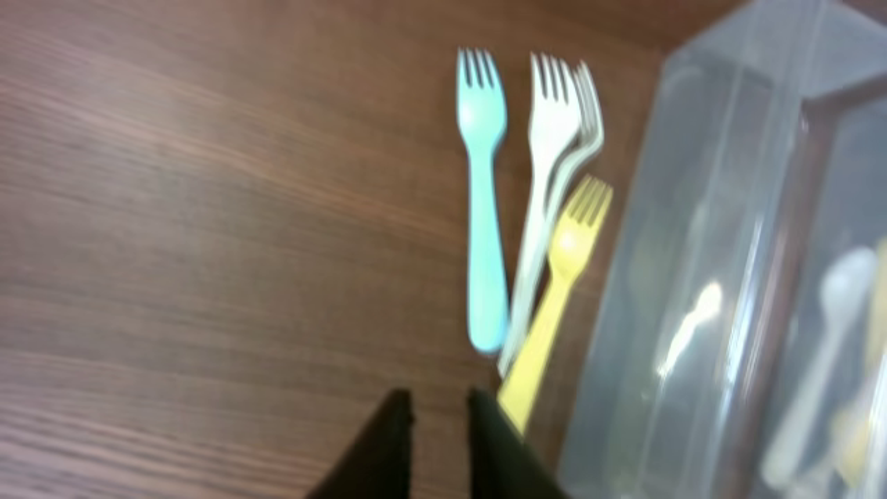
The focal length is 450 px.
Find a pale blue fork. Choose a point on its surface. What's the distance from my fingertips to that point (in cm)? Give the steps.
Where the fingertips would meet: pixel (440, 410), depth ≈ 9.5 cm
Pale blue fork: pixel (481, 115), depth ≈ 23.0 cm
Ahead = object depth − fingertip depth = 23.0 − 9.5 = 13.5 cm
Right of the fingertips ≈ 2.0 cm
Down from the fingertips ≈ -10.3 cm
Straight-line distance = √(ahead² + right² + down²) = √(13.5² + 2.0² + (-10.3)²) = 17.1 cm
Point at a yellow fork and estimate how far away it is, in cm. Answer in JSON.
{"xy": [584, 215], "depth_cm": 25.0}
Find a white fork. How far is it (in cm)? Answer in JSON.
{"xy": [556, 119], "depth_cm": 23.3}
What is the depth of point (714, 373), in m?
0.275
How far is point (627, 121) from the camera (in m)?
0.263
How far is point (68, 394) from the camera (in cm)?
19.5
